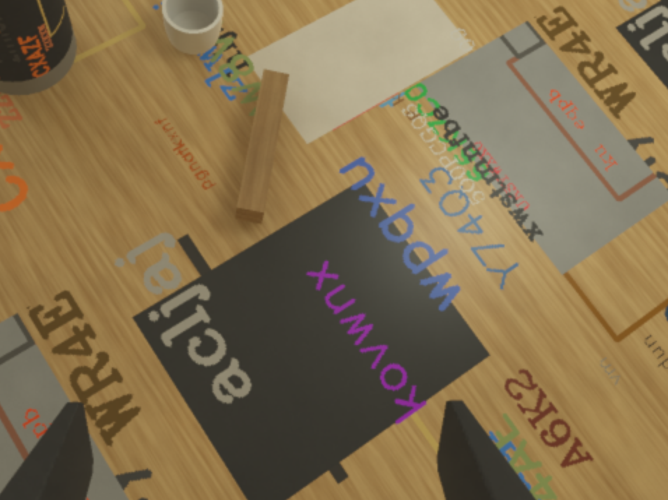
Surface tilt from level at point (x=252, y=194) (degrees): 0
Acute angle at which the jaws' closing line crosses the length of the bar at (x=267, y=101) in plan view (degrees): 80
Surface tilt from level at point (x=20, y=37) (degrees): 90
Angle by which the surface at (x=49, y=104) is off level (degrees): 0
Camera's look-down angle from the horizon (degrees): 68
